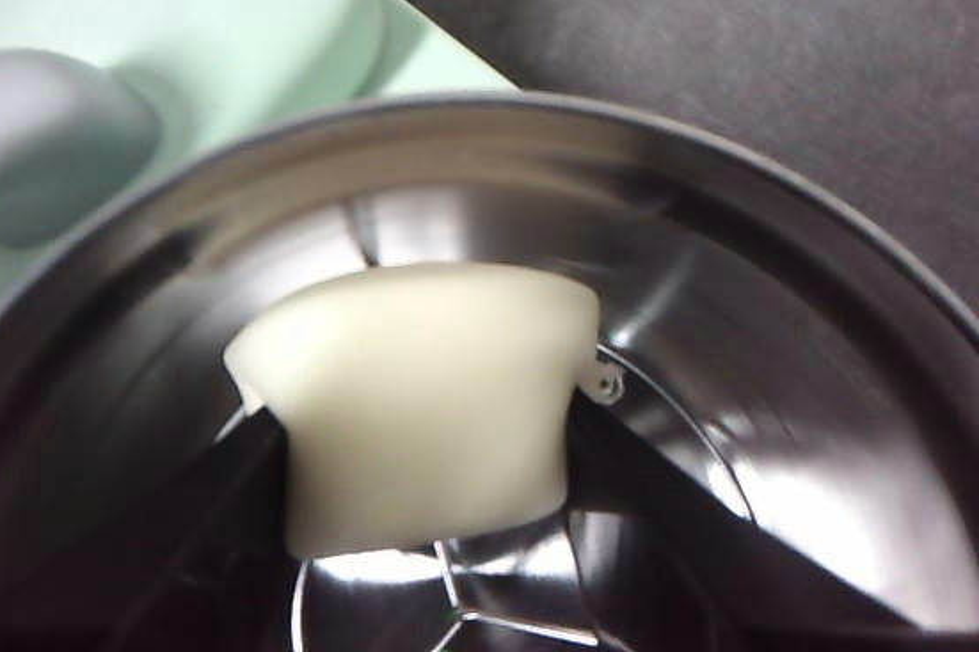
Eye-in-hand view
* **measured depth of the small steamer:** 11 cm
* **the smooth white bun span across:** 4 cm
* **depth at the smooth white bun:** 10 cm
